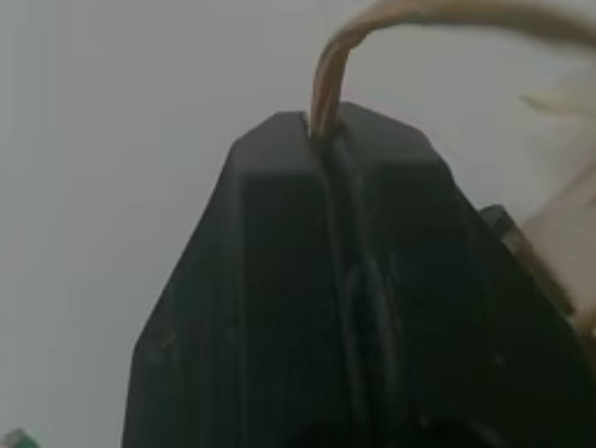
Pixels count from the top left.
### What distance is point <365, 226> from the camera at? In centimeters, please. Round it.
That's 7 cm.

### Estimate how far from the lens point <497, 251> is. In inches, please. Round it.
Depth: 3 in.

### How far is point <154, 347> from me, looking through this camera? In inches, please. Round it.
It's 3 in away.

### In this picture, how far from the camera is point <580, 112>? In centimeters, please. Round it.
Close to 65 cm.

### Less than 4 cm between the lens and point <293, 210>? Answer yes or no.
no

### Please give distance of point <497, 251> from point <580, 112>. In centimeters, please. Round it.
That's roughly 61 cm.

